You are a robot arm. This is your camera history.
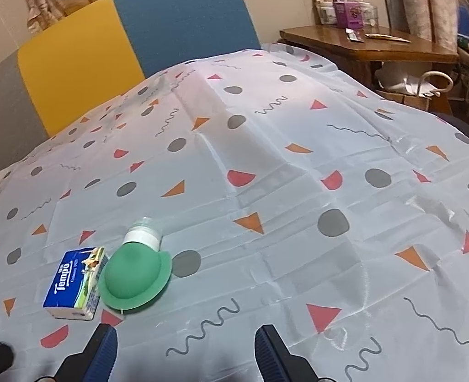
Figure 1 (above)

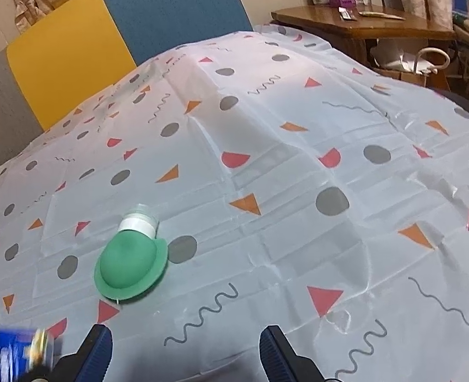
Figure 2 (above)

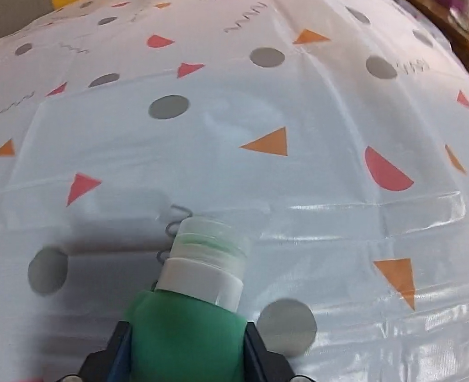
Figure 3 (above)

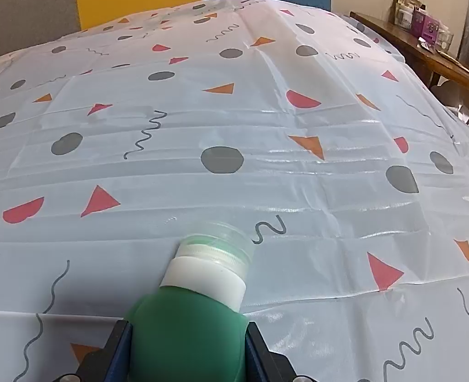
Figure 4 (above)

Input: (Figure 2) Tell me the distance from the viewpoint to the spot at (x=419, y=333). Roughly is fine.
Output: roughly 6 inches
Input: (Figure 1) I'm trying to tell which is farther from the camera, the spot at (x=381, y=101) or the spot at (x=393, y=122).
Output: the spot at (x=381, y=101)
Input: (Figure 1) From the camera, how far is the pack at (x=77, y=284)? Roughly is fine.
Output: roughly 9 inches
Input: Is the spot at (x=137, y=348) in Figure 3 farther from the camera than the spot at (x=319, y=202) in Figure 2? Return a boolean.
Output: false
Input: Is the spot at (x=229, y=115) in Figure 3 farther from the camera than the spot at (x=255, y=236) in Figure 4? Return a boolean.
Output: true
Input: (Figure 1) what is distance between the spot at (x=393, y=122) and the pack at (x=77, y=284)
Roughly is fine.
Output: roughly 18 inches
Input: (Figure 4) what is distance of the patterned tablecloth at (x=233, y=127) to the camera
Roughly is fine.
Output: roughly 9 inches
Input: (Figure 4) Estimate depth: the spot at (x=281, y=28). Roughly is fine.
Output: roughly 14 inches
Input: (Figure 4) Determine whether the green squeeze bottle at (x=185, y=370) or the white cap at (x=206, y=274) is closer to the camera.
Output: the green squeeze bottle
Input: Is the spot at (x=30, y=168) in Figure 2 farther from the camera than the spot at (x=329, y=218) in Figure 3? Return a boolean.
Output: true
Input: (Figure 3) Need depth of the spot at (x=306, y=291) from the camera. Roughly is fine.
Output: roughly 5 inches
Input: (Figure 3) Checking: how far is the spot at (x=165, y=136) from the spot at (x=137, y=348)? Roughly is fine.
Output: roughly 5 inches
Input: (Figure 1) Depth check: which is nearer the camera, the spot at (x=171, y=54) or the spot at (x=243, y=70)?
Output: the spot at (x=243, y=70)
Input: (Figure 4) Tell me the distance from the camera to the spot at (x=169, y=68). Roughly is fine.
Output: roughly 13 inches
